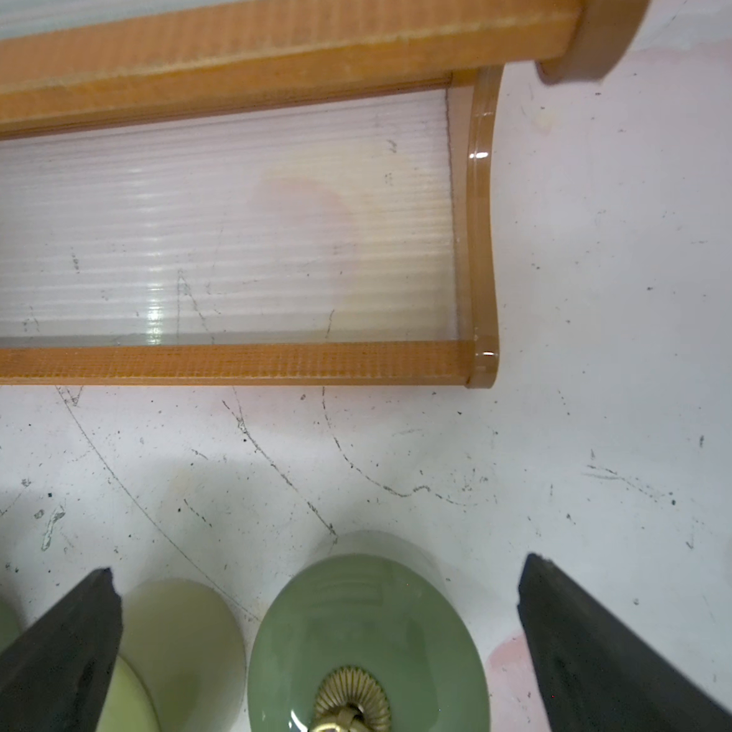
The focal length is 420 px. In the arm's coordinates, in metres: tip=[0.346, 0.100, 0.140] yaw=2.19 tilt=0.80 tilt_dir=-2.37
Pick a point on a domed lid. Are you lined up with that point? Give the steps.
Domed lid: at (357, 614)
Spot straight below the gripper: (355, 540)
Error right in the image ≈ 0.006 m
Error up in the image ≈ -0.016 m
Image right, in the arm's axes = (cos(yaw), sin(yaw)) = (cos(2.19), sin(2.19)) = (-0.580, 0.814)
Image up, in the arm's axes = (-sin(yaw), cos(yaw)) = (-0.814, -0.580)
Move = error right * image right + error up * image up = 0.006 * (-0.580, 0.814) + (-0.016) * (-0.814, -0.580) = (0.010, 0.014) m
New position = tip + move = (0.346, 0.100) + (0.010, 0.014) = (0.356, 0.114) m
Length of the move = sqrt(0.010^2 + 0.014^2) = 0.017 m
Lined up (within 0.02 m)? 0.017 < 0.02, so yes
